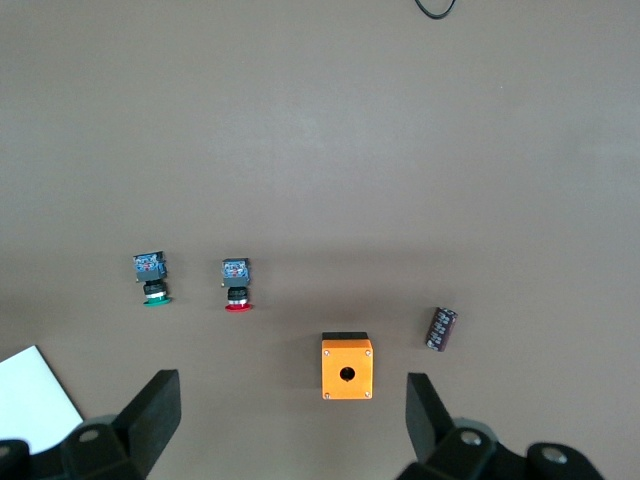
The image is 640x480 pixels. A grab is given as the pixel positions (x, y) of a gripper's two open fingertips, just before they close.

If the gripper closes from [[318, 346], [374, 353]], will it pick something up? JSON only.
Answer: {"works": true}

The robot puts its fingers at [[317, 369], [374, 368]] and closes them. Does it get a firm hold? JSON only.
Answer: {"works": true}

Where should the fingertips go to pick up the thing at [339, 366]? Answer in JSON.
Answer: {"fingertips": [[316, 364], [375, 364]]}

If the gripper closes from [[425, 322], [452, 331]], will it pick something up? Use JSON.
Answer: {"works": true}

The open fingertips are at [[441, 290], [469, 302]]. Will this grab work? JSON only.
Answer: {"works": false, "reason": "misses"}

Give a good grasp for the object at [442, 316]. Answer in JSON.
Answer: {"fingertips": [[423, 321], [454, 335]]}

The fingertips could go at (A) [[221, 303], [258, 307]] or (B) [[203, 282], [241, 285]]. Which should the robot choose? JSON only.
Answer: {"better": "A", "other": "finger_hits_object"}

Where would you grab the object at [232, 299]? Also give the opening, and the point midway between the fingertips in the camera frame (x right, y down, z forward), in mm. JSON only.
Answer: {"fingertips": [[221, 283], [257, 282]], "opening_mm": 56, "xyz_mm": [-126, 63, 587]}

